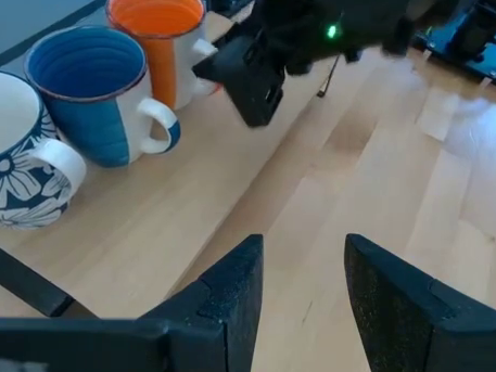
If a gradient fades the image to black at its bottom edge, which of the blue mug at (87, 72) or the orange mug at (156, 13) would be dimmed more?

the blue mug

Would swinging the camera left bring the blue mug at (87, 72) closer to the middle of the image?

yes

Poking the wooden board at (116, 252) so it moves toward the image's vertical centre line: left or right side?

left

